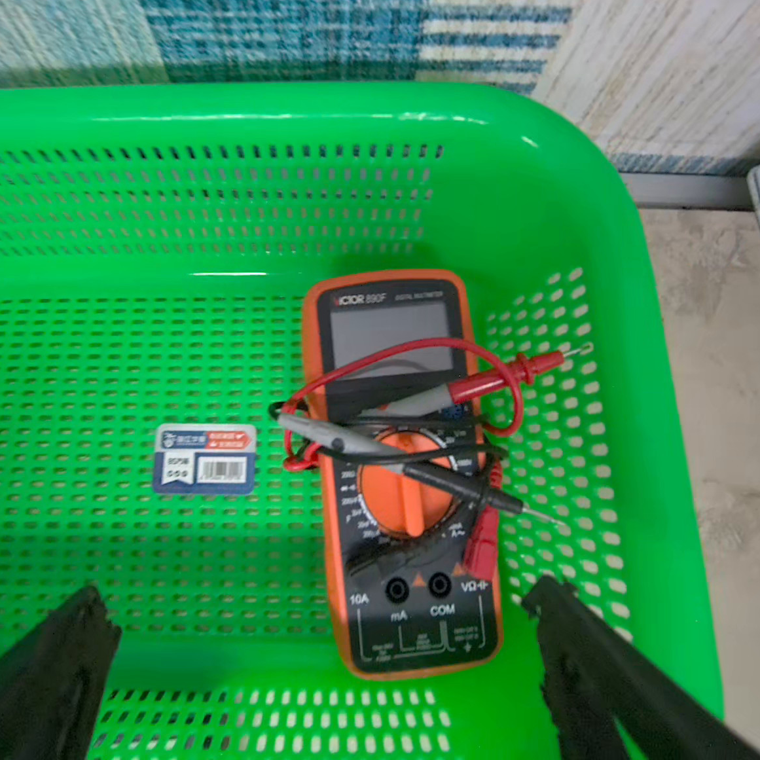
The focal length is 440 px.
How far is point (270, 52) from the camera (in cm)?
23.9
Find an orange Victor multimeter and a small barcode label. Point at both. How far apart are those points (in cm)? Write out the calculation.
Orange Victor multimeter: at (408, 512), depth ≈ 19.3 cm
Small barcode label: at (207, 466), depth ≈ 24.0 cm
Gap in the image plane ≈ 10.1 cm
Depth gap = 24.0 − 19.3 = 4.7 cm
Distance = √(gap in the image plane² + depth gap²) = √(10.1² + 4.7²) = 11.1 cm
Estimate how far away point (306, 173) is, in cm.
20.5
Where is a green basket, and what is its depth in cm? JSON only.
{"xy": [176, 110], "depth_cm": 18.2}
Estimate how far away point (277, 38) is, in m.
0.231
